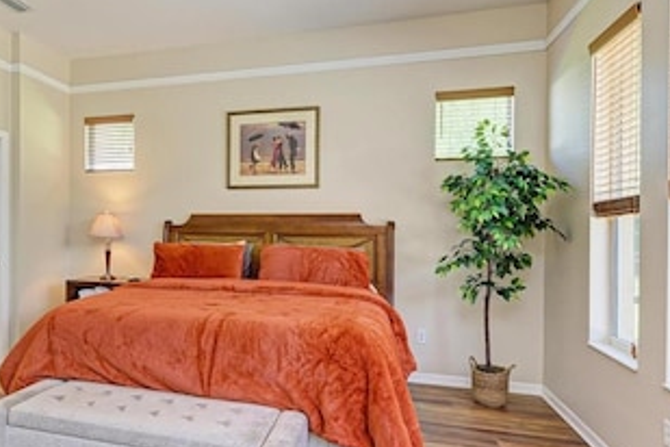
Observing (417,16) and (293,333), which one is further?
(417,16)

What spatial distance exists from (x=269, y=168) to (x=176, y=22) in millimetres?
1484

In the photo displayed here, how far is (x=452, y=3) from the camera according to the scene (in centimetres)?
446

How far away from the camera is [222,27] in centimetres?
454

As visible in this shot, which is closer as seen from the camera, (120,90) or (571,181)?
(571,181)

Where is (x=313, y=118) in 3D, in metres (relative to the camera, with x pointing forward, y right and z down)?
(4.83, -0.25, -0.92)

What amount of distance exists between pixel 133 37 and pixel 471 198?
3152mm

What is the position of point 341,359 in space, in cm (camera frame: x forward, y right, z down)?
(250, -1, 61)

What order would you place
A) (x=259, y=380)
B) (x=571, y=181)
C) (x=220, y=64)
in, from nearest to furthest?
(x=259, y=380) → (x=571, y=181) → (x=220, y=64)

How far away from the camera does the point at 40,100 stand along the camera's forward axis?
179 inches

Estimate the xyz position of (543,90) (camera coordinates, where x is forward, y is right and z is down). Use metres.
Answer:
(4.68, 1.48, -1.02)

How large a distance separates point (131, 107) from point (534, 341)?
4.04 meters

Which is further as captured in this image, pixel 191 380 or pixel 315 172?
pixel 315 172

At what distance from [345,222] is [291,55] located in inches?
61.6

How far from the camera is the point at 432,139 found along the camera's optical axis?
4747mm

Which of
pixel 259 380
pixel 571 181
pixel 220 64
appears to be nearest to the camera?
pixel 259 380

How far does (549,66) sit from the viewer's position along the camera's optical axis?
181 inches

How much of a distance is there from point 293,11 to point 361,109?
1.00 meters

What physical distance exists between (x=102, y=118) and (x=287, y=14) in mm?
2090

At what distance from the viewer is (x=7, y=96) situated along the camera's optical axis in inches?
166

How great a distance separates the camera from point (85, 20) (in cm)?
409

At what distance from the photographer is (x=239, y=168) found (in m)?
4.88

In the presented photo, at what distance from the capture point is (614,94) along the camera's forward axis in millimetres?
3527
